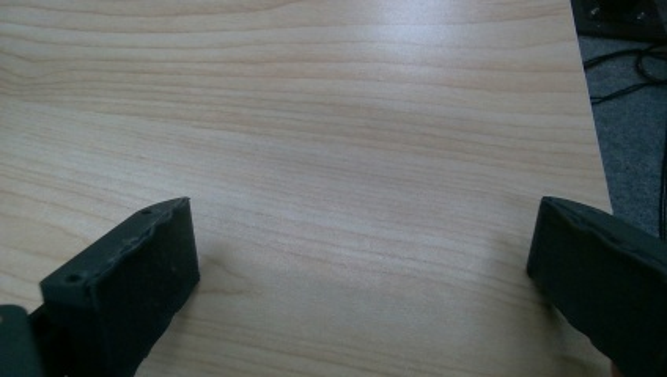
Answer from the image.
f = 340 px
- does the spot at column 288, row 131 exceed 6.5 centimetres in distance from the camera
- Yes
- Tell me how far into the scene the spot at column 232, row 21 sits, measured from the camera.
- About 14.4 centimetres from the camera.
- More than 20 centimetres between the camera and the spot at column 254, row 274?
- No
- camera to the spot at column 73, row 299 distance pls
- 5.2 centimetres from the camera.
- What's the range from the camera to the spot at column 398, row 16?
- Its depth is about 14.5 centimetres.
- From where this photo was taken, how far away is the spot at column 293, row 283?
- It's roughly 9.6 centimetres from the lens.
